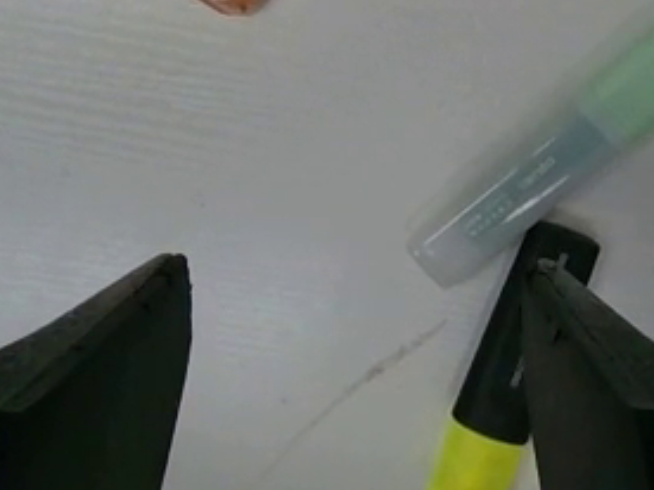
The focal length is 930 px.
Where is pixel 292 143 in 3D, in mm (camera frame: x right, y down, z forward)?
(-11, -34, 312)

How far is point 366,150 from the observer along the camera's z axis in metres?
0.308

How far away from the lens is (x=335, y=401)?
33.9 cm

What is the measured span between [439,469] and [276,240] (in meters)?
0.097

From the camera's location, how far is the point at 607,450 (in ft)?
0.296

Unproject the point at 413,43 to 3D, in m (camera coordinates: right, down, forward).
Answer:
(0.028, -0.065, 0.294)

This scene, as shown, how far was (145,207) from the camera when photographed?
328 mm

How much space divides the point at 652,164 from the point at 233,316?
0.152 metres

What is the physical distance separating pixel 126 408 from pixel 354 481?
0.241 m

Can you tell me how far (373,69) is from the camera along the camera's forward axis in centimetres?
29.9

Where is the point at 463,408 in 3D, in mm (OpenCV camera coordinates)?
(46, 54, 317)

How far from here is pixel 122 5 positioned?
30.7 centimetres

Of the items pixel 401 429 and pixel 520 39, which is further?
pixel 401 429

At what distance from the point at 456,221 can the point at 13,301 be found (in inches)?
6.47

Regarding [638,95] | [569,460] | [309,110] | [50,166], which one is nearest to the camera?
[569,460]

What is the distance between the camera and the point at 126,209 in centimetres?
33.0

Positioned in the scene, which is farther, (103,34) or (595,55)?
(103,34)

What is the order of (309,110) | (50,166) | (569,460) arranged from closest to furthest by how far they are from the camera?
(569,460) → (309,110) → (50,166)

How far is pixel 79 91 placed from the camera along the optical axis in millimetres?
319

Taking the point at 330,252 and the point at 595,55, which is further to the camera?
the point at 330,252

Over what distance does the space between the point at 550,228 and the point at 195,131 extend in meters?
0.123

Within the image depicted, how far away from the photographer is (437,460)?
331 mm

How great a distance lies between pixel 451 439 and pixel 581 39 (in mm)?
141
